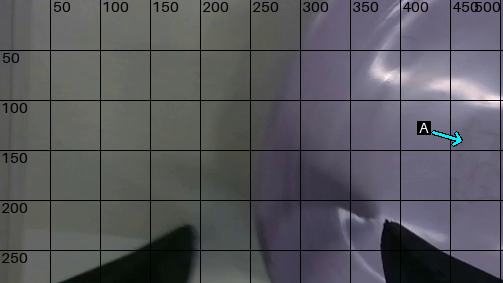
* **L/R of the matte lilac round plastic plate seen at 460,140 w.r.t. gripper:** right
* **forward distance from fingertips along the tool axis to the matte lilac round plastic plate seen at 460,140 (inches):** 0.8
